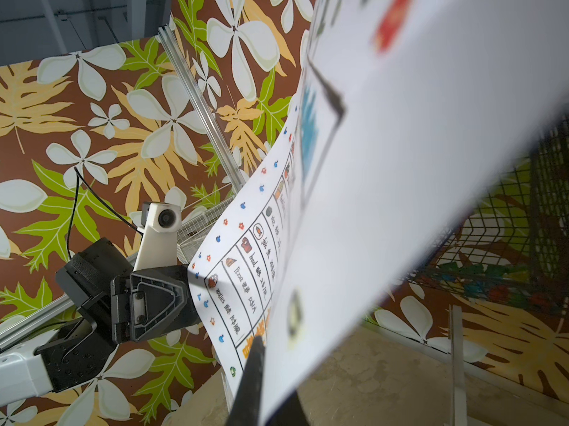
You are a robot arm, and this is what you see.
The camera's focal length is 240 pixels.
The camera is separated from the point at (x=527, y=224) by 31.7 cm.
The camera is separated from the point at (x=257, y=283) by 21.4 cm.
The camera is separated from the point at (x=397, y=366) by 51.2 cm.
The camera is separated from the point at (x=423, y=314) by 51.7 cm.
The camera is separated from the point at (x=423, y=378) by 47.4 cm.
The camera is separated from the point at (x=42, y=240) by 54.2 cm.
